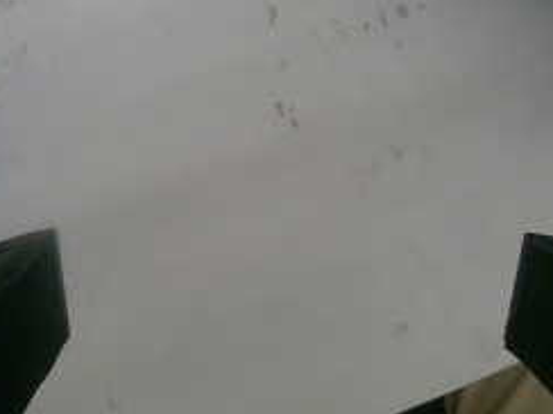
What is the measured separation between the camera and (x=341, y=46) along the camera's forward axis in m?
0.242

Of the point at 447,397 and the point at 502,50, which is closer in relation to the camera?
the point at 502,50

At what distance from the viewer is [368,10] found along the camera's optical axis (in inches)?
9.60

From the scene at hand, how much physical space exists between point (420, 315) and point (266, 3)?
170mm

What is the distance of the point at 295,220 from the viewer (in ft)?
0.791

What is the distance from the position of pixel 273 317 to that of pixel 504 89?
0.160 metres

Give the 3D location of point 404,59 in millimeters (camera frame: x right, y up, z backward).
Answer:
(61, 72, -246)

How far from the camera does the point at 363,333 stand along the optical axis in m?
0.246

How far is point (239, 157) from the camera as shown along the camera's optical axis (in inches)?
9.33

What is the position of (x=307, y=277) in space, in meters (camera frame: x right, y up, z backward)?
(0.014, -0.034, -0.242)

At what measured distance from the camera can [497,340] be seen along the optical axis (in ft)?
0.836

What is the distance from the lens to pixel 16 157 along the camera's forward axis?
8.81 inches

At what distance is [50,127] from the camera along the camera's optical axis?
22.6cm

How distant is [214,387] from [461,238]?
14.3 centimetres

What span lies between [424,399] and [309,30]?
0.191 metres

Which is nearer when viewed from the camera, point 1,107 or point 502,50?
point 1,107

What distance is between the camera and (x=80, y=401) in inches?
9.02

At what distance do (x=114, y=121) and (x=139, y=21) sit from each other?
0.160ft

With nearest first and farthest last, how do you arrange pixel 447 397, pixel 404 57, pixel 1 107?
pixel 1 107, pixel 404 57, pixel 447 397

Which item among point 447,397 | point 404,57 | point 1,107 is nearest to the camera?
point 1,107

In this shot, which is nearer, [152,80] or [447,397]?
[152,80]

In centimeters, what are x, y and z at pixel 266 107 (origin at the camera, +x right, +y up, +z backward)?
(-0.6, 4.8, -23.8)

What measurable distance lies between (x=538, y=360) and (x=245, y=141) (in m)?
0.172
